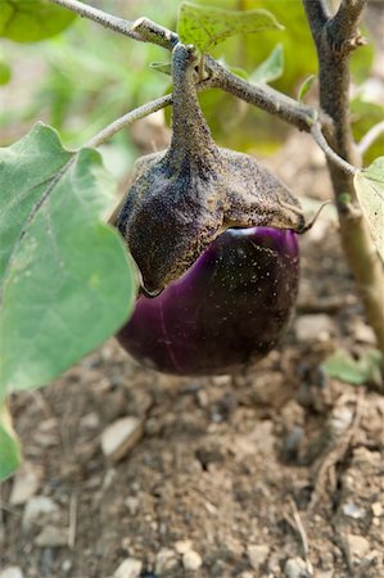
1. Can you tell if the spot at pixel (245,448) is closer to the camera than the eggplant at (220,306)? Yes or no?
no
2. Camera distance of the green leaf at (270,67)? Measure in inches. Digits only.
32.7
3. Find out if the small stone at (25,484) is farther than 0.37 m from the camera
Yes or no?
yes
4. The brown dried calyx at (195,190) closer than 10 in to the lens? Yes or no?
no
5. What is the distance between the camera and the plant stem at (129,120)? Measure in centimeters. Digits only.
67.0
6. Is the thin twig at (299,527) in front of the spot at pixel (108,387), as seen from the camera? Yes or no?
yes
